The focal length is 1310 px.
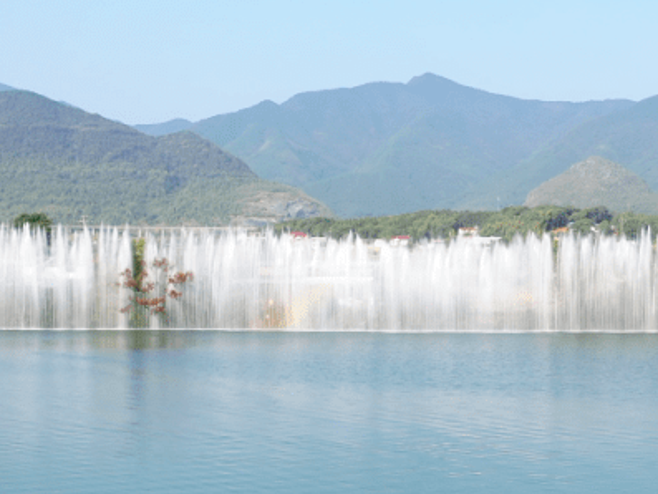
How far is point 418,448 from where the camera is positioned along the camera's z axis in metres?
37.9

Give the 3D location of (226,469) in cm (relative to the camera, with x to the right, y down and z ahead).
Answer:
(-265, 587, 3498)

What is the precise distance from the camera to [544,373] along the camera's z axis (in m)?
58.0

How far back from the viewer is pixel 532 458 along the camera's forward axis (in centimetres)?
3564

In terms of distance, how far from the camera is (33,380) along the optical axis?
5727 cm

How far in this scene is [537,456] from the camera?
35902 mm

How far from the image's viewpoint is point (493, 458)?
1410 inches

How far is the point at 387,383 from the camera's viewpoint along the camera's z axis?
5502cm

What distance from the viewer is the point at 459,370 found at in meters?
60.2

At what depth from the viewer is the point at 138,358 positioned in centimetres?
6807
